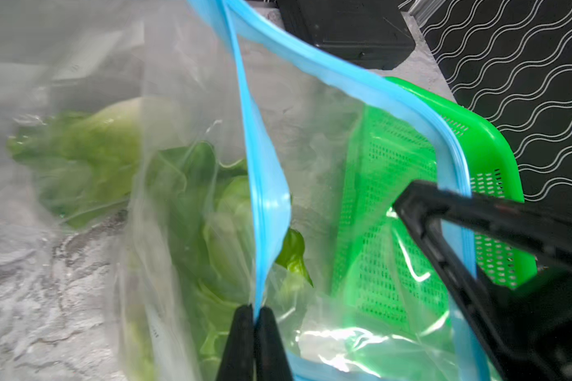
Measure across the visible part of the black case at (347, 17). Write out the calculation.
Physical size ≈ 24.5 cm
Endpoints: (279, 8), (406, 25)
Size in the image = √((406 - 279)² + (25 - 8)²) = 128 px
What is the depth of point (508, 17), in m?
0.544
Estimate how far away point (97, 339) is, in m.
0.290
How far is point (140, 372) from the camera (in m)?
0.279
